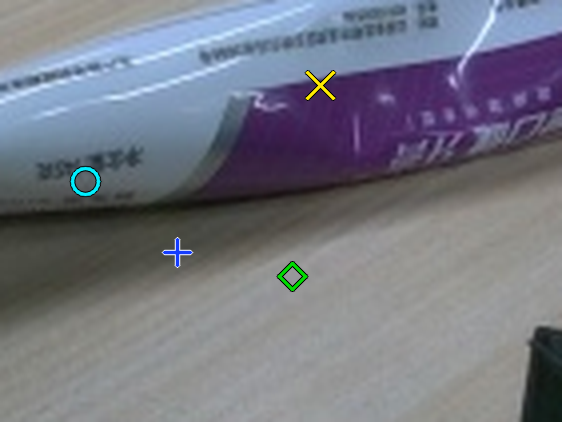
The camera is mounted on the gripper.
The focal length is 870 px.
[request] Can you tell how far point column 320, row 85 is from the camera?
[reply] 0.149 m
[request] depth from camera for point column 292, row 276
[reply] 0.151 m
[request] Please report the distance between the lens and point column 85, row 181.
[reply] 0.134 m
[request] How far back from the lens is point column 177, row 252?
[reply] 0.150 m
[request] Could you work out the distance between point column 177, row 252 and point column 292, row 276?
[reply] 0.020 m
